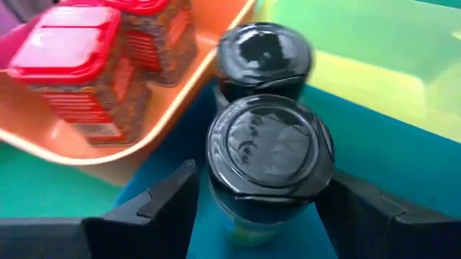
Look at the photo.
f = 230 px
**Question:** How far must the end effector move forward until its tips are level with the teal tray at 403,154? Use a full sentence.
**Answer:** In the pointing direction, the distance still to close between the jaws and the teal tray at 403,154 is 3.6 cm.

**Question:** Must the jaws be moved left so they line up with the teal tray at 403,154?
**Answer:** no

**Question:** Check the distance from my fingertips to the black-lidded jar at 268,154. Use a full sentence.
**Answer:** From the end effector fingertips to the black-lidded jar at 268,154 it is 3.8 cm.

